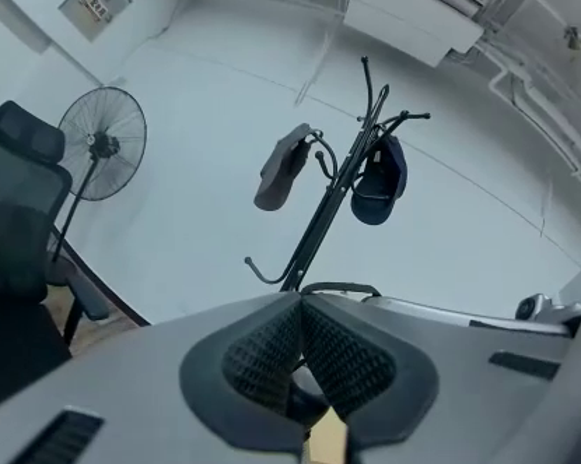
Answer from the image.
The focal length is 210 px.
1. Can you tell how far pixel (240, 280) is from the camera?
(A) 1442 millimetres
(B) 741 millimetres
(A) 1442 millimetres
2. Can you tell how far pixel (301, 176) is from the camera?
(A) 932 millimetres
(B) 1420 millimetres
(B) 1420 millimetres
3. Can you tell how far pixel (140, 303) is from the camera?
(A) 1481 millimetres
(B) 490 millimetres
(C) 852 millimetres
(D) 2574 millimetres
(A) 1481 millimetres
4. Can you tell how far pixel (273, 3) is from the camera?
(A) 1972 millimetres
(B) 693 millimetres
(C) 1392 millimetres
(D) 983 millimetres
(C) 1392 millimetres
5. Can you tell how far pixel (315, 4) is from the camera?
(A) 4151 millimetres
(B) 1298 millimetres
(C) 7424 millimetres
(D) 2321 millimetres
(B) 1298 millimetres
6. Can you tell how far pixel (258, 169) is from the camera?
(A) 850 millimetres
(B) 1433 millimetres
(B) 1433 millimetres
